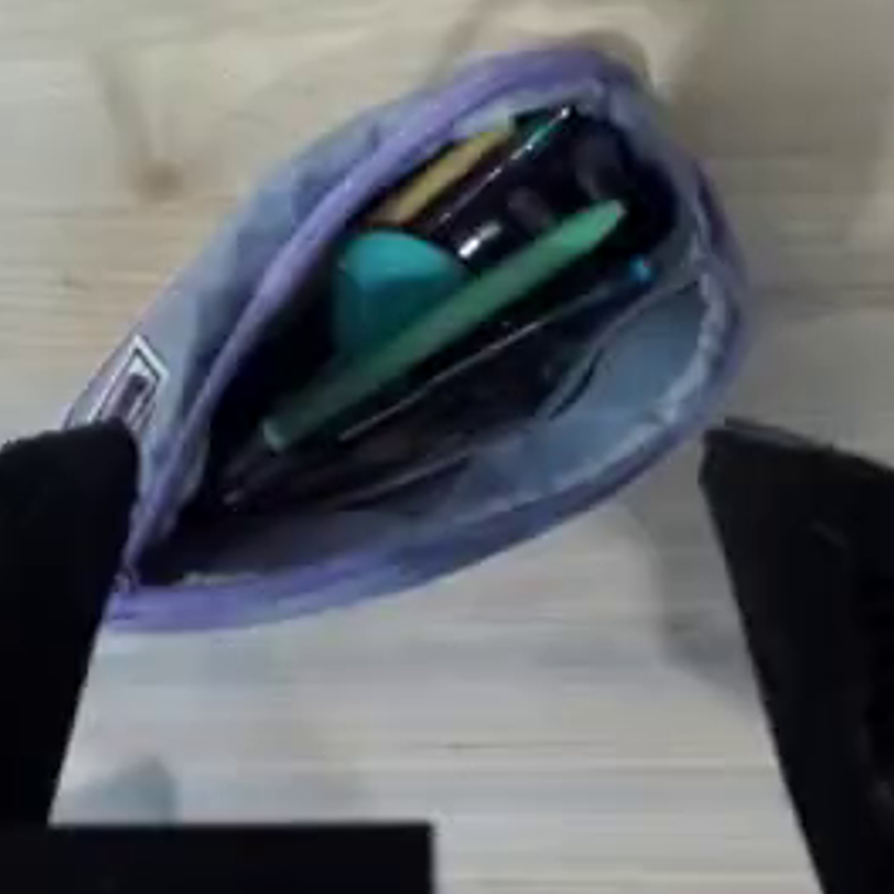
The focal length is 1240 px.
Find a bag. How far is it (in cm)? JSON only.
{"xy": [282, 563], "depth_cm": 30.0}
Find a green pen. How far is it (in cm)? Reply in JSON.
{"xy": [560, 248], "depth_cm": 31.8}
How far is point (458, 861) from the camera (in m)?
0.412
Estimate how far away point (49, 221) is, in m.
0.385
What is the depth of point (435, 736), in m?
0.404
